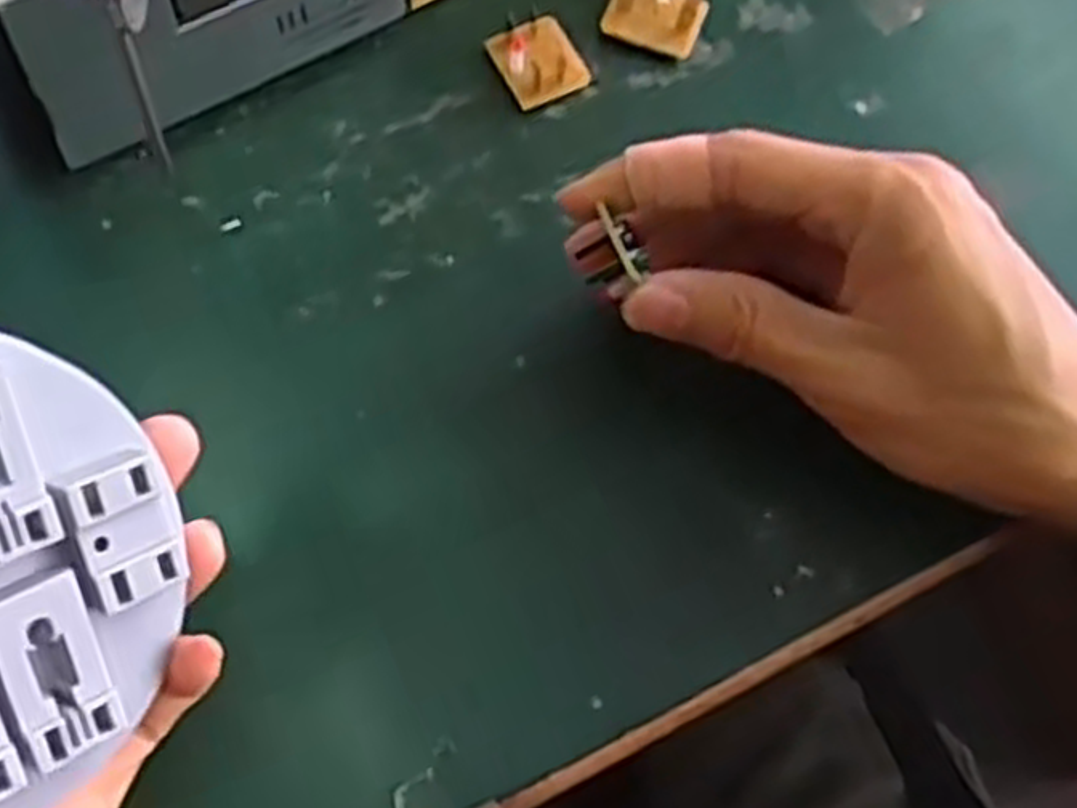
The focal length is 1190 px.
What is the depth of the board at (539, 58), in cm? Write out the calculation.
Opposite edges: (515, 24), (558, 101)
Real size ~ 2.8 cm
Apparent size = sqrt((558 - 515)**2 + (101 - 24)**2) = 88 px
Depth = focal length * real size / apparent size = 1190 * 2.8 / 88 = 37.9 cm
